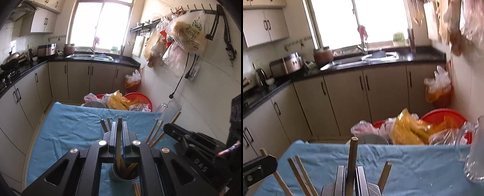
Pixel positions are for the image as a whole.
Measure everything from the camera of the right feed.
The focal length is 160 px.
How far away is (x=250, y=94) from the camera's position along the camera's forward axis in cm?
138.3

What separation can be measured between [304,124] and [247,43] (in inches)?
42.67

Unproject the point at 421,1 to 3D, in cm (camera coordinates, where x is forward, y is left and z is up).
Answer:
(133.5, -59.3, 99.3)

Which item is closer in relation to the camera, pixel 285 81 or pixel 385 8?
pixel 285 81

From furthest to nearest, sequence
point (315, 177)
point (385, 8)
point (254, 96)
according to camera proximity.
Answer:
point (385, 8) > point (254, 96) > point (315, 177)

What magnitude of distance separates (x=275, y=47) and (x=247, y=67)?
59.2cm

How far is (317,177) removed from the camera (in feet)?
1.318

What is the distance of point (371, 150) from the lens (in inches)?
18.72

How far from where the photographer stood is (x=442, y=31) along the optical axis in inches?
33.77

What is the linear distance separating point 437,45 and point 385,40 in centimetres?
65.1

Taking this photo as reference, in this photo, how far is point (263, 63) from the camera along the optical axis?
5.757 feet

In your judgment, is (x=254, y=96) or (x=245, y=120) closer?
(x=245, y=120)

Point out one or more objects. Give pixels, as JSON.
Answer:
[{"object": "glass mug", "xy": [482, 149]}]

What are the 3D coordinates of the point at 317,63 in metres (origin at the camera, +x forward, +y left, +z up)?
(1.767, 0.508, 0.412)

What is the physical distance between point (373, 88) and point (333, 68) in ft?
1.365

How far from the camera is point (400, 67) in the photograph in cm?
128.5

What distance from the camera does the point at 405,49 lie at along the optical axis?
1.706m

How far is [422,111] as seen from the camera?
1397mm
